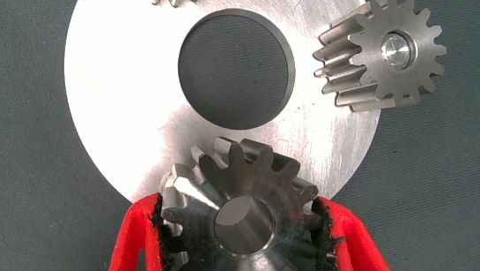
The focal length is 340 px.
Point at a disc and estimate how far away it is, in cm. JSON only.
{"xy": [138, 125], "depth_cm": 12.7}
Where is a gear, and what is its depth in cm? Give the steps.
Location: (380, 50)
Edges: (374, 0), (385, 107)
Apparent size = √((385 − 374)² + (107 − 0)²) = 108 px
Actual size ≈ 3.8 cm
Distance from the camera = focal length × actual size ÷ apparent size = 340 × 3.8 ÷ 108 = 12.0 cm
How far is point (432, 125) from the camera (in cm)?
15.8
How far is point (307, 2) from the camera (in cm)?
14.2
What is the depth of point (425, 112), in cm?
15.7
